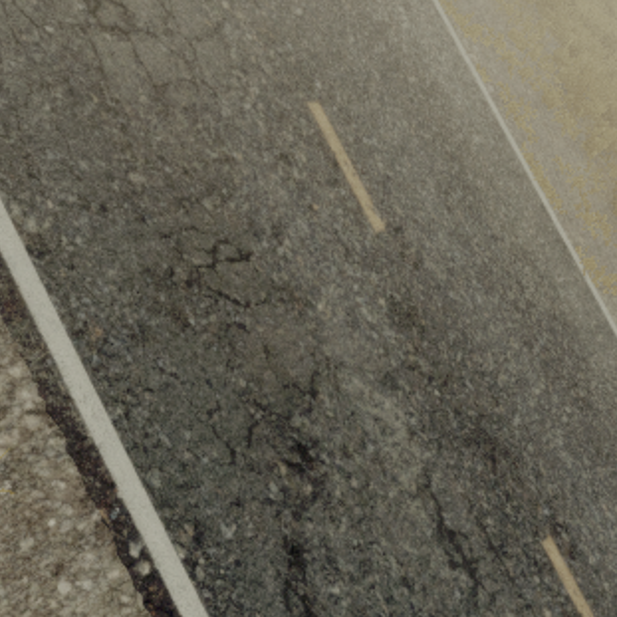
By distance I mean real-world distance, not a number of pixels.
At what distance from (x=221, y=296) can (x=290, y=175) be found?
1.76m

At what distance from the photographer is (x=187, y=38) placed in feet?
24.1

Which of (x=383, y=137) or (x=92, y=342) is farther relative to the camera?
(x=383, y=137)

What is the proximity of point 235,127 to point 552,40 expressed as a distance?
8.26 m

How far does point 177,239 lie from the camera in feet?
20.9

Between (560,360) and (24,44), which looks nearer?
(24,44)

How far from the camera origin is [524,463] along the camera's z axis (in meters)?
7.16

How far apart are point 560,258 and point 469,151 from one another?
213cm

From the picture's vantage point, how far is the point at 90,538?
5258mm

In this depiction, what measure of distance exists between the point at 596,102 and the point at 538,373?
656 centimetres

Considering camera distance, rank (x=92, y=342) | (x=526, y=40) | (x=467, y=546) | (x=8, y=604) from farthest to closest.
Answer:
(x=526, y=40) > (x=467, y=546) > (x=92, y=342) > (x=8, y=604)

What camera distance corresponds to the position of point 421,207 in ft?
26.4

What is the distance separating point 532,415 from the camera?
7.53 m

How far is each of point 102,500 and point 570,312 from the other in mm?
6557

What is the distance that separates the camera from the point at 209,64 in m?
7.36

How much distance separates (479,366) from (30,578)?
4866 millimetres

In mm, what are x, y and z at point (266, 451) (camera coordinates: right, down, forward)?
(-331, 1309, 5929)

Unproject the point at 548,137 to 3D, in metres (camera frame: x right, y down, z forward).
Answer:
(4.25, -3.01, 10.68)

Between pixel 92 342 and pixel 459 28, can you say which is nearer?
pixel 92 342

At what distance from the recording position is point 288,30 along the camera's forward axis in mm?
8146

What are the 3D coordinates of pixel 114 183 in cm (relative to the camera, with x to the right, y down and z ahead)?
(-171, -114, 634)

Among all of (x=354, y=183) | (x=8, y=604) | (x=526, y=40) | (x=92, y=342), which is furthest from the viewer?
(x=526, y=40)

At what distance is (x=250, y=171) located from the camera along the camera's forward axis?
23.1 ft
